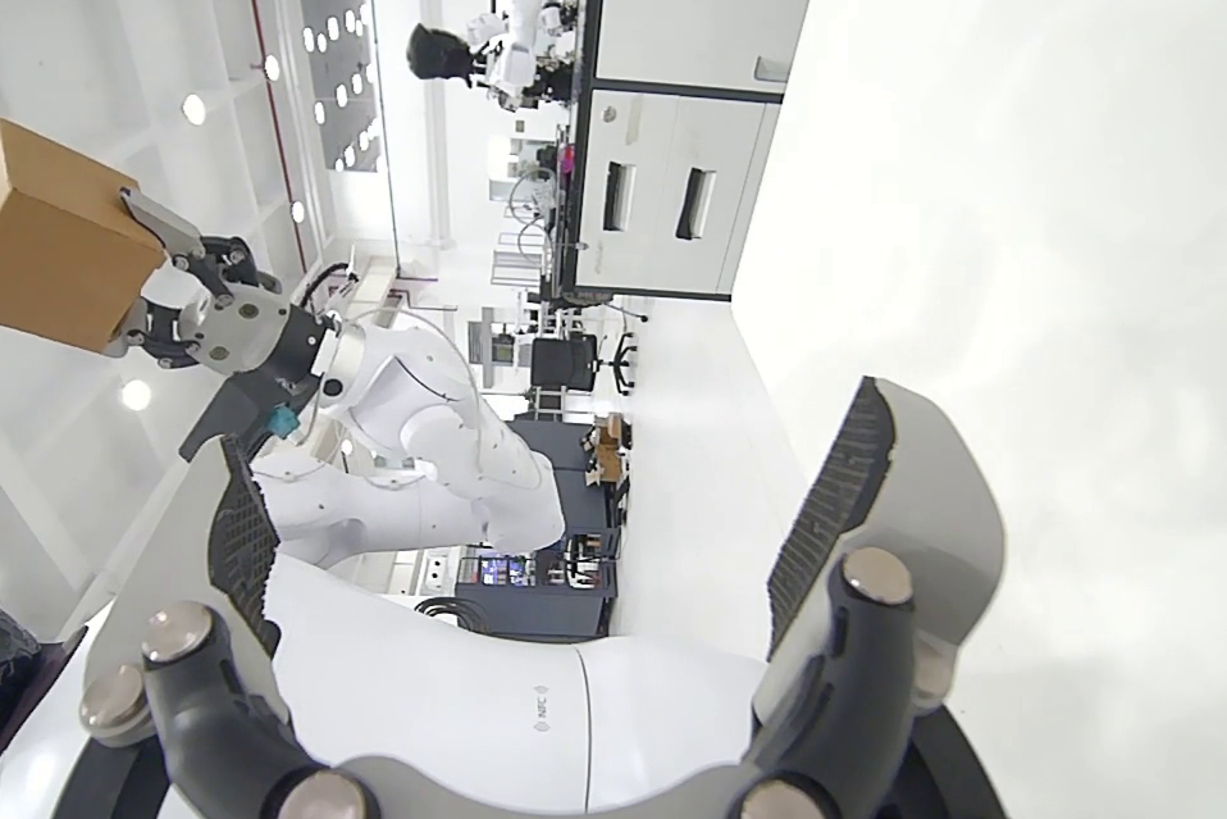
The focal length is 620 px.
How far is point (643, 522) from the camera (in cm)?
419.6
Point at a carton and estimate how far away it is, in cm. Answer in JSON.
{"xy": [35, 241], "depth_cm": 32.1}
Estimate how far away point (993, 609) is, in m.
0.334
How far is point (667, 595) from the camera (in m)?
3.431
